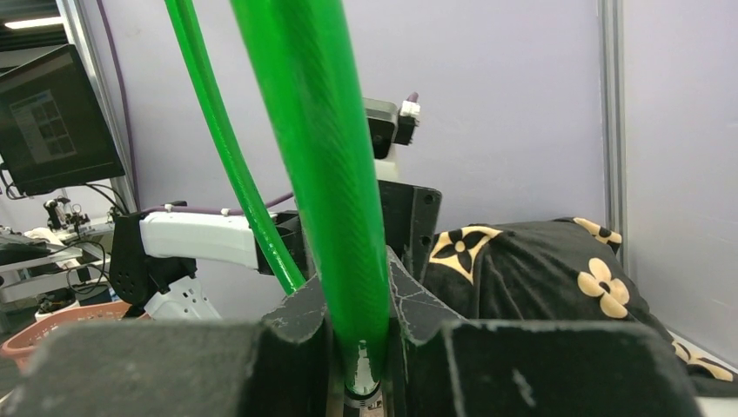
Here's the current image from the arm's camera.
Checking: how far is the point at (699, 340) from my camera right now (centimeters)? No need to be exact. Spell it out. Answer: Seventy centimetres.
Checking: how far is the point at (37, 40) from my camera right now (centimeters)? No need to be exact. Spell it out. Answer: Three hundred thirty-seven centimetres.
Checking: how far is the point at (520, 17) from my camera right now (centimeters)? No need to be exact. Spell it out. Answer: Seventy-six centimetres.
